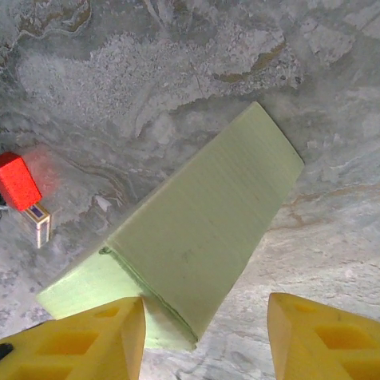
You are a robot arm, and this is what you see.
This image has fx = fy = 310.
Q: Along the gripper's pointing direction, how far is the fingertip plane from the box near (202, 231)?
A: 0.019 m
